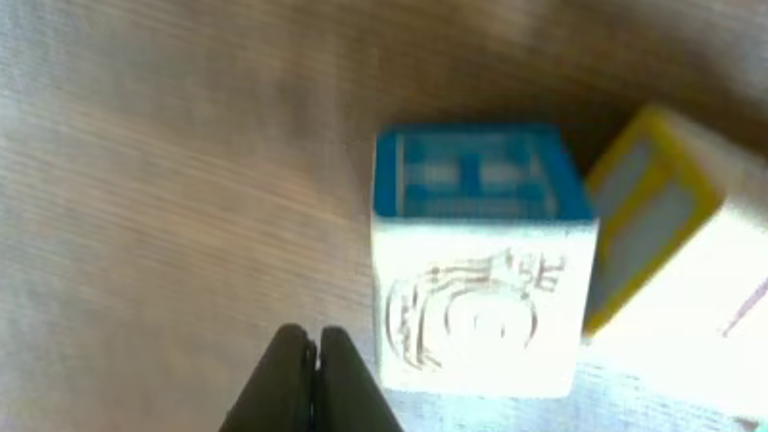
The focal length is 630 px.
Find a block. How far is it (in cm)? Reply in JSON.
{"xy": [482, 225], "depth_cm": 8.3}
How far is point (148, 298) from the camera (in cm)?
13.6
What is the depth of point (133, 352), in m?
0.145
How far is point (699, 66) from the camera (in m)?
0.098
